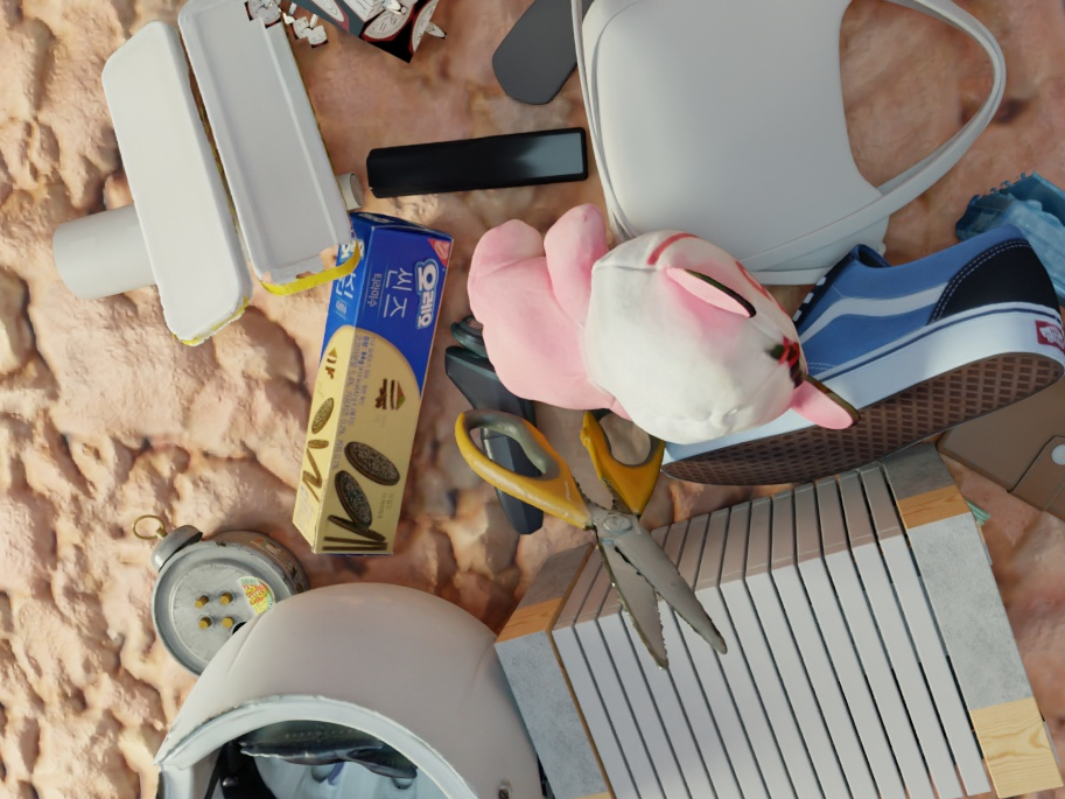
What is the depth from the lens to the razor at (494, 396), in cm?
67.0
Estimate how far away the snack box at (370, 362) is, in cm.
66.1
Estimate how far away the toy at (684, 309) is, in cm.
55.5
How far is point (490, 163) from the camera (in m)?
0.65
